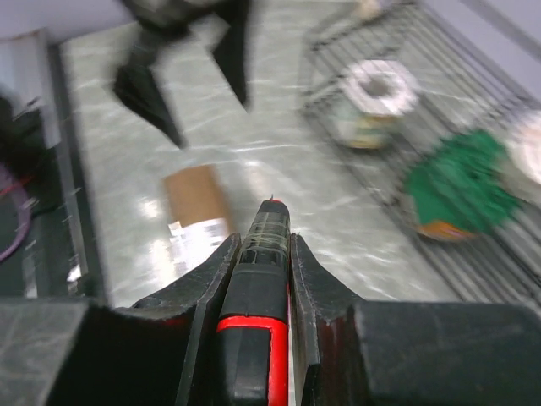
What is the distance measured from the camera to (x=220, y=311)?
0.092 metres

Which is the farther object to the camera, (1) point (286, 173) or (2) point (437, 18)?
(2) point (437, 18)

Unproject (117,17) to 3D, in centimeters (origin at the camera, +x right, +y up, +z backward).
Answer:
(-32.5, 37.5, -67.2)

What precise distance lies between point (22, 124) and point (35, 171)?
0.099 meters

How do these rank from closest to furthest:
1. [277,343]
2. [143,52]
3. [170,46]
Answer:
[277,343] < [143,52] < [170,46]

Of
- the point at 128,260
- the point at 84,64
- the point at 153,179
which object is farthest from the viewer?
the point at 84,64

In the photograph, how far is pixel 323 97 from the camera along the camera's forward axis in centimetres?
58.9

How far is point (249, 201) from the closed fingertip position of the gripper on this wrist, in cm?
37.3

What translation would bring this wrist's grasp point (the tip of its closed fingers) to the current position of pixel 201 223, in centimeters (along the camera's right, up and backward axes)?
(-9.1, -1.0, -27.5)

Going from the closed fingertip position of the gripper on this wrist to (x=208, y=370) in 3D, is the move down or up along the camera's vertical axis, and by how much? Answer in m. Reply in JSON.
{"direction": "down", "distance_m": 0.021}

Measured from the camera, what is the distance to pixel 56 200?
518 millimetres

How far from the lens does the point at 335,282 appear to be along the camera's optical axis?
0.299 feet

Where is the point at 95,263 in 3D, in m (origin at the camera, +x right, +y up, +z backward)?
(-0.269, -0.092, -0.488)

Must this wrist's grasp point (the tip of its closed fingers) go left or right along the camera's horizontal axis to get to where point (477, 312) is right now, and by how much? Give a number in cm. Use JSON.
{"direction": "right", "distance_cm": 2.5}

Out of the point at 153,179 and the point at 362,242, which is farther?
the point at 153,179

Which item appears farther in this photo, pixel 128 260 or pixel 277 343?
pixel 128 260

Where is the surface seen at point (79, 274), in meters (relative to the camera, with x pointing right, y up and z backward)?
(-0.289, -0.107, -0.481)

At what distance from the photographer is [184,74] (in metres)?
0.615

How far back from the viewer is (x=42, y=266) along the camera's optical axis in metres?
0.482

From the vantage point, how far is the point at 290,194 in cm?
52.4

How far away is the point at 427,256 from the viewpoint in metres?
0.486

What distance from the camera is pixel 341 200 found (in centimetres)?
52.0

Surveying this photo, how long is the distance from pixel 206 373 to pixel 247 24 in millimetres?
311

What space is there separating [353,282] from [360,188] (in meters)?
0.148

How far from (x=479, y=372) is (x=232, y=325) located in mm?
64

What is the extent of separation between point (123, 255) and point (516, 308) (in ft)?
1.725

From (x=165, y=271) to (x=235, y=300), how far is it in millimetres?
424
